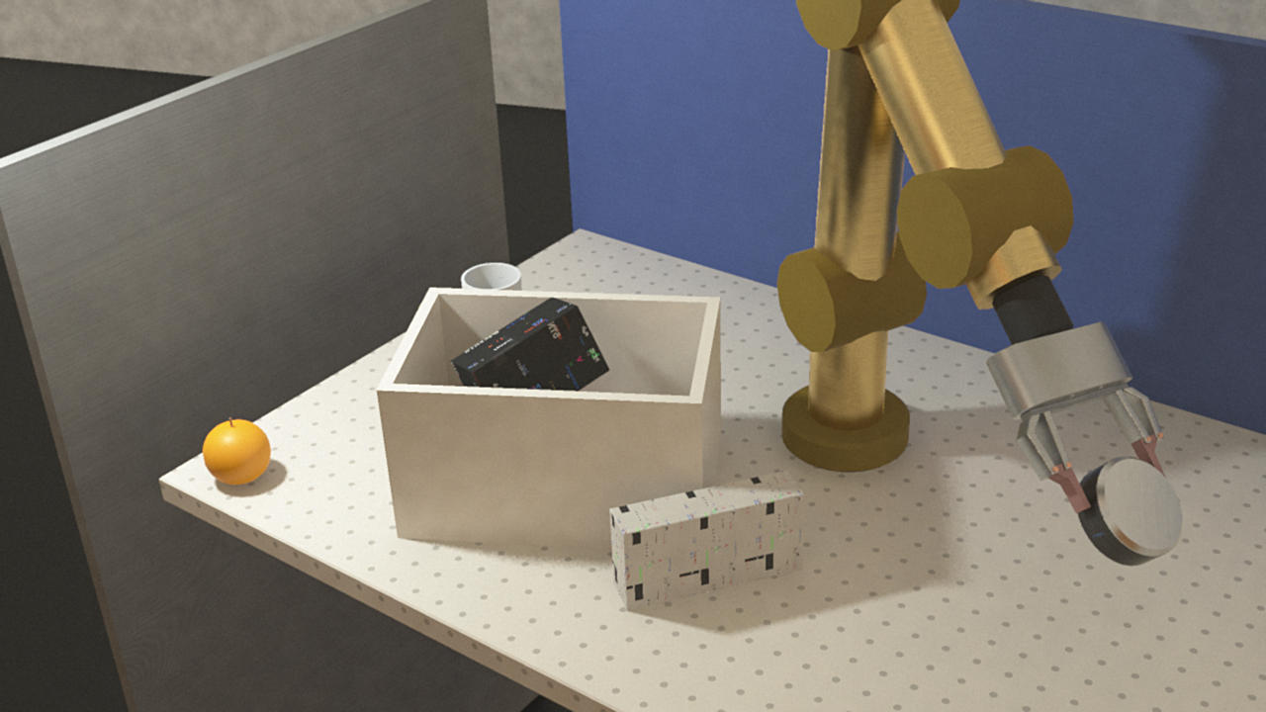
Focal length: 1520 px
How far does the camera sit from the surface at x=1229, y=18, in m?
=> The camera is separated from the surface at x=1229, y=18 by 4.17 m.
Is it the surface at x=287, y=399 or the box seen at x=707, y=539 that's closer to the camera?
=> Checking the surface at x=287, y=399 against the box seen at x=707, y=539, the one with less depth is the box seen at x=707, y=539.
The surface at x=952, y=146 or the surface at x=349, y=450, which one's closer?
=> Of the two, the surface at x=349, y=450 and the surface at x=952, y=146, the one nearest the camera is the surface at x=952, y=146.
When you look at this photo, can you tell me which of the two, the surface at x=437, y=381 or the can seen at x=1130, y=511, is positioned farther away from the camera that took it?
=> Depth comparison of the surface at x=437, y=381 and the can seen at x=1130, y=511: the farther is the surface at x=437, y=381.
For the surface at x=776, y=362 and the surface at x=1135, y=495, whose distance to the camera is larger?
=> Between the surface at x=776, y=362 and the surface at x=1135, y=495, the object deeper in the scene is the surface at x=776, y=362.
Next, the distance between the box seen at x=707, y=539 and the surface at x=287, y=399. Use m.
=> The distance of the box seen at x=707, y=539 from the surface at x=287, y=399 is about 0.76 m.
